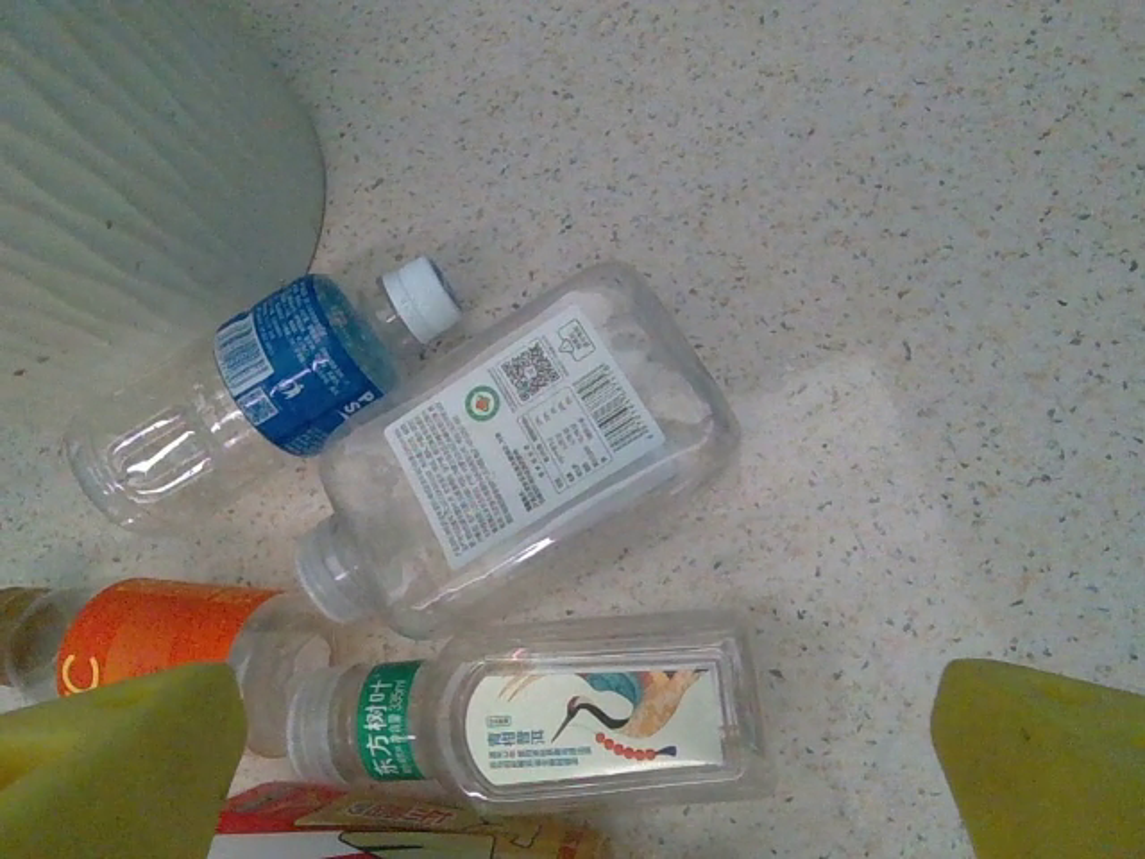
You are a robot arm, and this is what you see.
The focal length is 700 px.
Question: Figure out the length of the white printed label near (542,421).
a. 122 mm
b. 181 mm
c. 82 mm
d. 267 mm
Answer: c.

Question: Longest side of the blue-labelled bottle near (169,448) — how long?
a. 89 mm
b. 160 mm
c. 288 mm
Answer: b.

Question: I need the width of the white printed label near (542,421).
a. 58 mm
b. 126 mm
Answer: a.

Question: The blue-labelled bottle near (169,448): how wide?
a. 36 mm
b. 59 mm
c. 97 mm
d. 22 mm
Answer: b.

